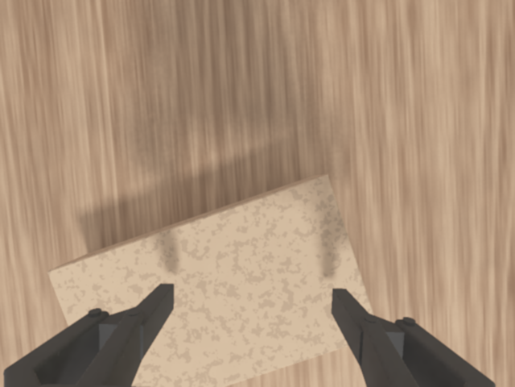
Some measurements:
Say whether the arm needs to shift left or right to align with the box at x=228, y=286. left
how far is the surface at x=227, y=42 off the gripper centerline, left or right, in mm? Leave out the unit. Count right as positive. -19
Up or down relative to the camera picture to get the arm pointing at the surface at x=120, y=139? up
